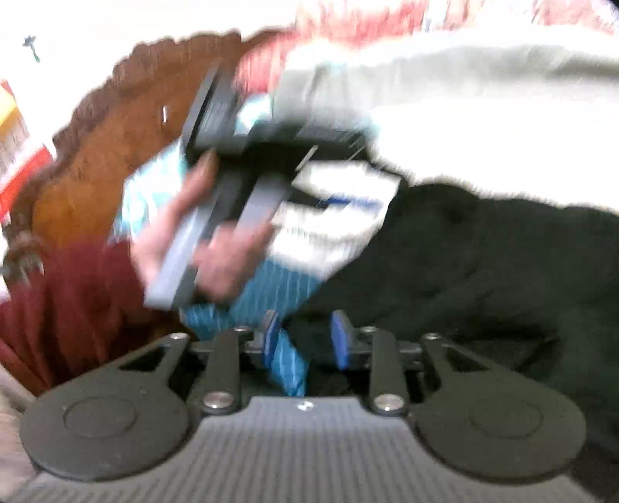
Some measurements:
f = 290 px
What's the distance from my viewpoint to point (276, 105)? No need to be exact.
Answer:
Roughly 88 cm
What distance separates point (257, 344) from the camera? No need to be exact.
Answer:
Roughly 9 cm
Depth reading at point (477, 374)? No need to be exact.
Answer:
Roughly 6 cm
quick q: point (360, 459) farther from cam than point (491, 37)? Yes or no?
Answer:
No
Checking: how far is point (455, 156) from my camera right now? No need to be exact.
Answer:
Roughly 38 cm
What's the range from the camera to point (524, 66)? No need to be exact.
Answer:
Roughly 36 cm
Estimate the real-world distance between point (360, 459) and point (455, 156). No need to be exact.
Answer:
Roughly 44 cm
